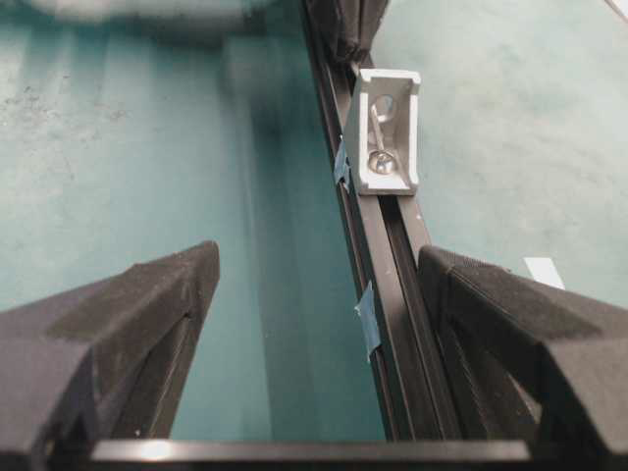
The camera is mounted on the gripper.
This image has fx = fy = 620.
Input: Can you tell whether the small silver-white angle bracket at (386, 132) is broader than 2in? (yes/no)
Output: no
Input: If I'm looking through this camera, how far away is the small silver-white angle bracket at (386, 132)? Measure in inches. Roughly is fine.
Output: 8in
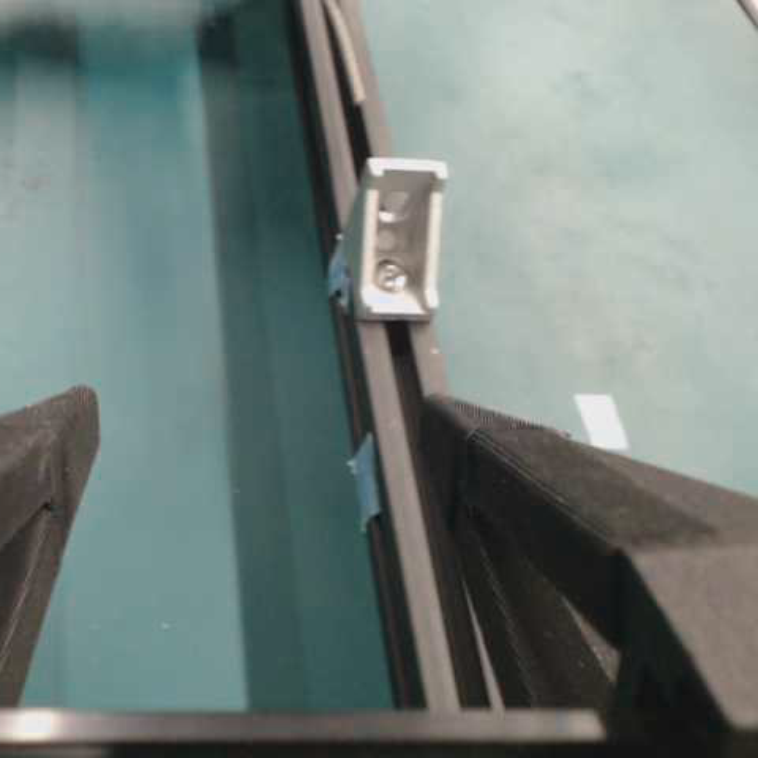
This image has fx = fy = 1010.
Input: Can you tell whether the bracket at (398, 242) is broader than 2in? (yes/no)
Output: no
Input: If I'm looking through this camera, how far away is the bracket at (398, 242)? Measure in inches. Roughly is fine.
Output: 10in
